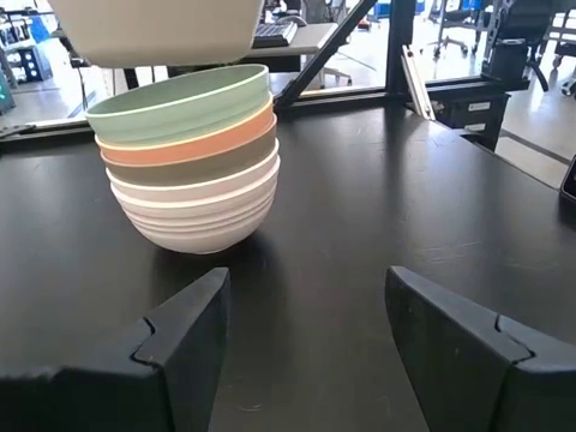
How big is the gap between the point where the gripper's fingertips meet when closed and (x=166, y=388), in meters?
0.06

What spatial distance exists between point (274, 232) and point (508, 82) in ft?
2.23

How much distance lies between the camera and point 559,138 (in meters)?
2.81

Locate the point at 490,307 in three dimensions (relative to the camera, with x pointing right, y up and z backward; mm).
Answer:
(152, -69, -295)

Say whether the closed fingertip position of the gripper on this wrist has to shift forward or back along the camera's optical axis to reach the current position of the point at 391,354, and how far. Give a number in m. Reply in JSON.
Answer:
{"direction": "forward", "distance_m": 0.153}

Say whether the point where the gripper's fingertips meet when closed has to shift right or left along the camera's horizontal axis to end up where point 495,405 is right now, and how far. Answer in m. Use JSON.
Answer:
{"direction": "right", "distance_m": 0.027}

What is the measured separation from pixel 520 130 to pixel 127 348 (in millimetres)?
3498

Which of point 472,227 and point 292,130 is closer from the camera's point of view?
point 472,227

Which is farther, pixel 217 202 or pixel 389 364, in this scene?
pixel 217 202

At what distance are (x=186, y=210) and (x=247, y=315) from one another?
9.4 cm

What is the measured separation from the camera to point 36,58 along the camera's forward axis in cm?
509.5

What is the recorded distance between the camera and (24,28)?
16.153 ft

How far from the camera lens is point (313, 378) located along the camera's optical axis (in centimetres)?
25.0

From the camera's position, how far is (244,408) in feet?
0.77

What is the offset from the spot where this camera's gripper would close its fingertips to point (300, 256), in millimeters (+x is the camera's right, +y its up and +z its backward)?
(5, -17, -251)

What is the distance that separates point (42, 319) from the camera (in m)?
0.30

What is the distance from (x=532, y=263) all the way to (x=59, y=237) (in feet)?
1.52

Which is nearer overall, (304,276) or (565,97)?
(304,276)

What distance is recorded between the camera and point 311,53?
40.41 inches

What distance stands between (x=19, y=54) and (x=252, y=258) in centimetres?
629.0

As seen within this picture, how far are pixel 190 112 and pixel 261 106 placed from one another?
2.47 inches

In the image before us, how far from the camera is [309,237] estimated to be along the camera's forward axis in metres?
0.39

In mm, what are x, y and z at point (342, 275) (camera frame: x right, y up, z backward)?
(46, -51, -334)

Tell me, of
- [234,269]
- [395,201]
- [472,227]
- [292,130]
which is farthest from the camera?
[292,130]

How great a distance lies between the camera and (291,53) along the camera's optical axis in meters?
1.03

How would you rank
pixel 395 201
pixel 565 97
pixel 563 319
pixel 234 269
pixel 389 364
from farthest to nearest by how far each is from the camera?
pixel 565 97 > pixel 395 201 > pixel 234 269 > pixel 563 319 > pixel 389 364

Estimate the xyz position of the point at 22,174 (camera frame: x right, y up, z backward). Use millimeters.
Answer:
(-396, 62, -559)
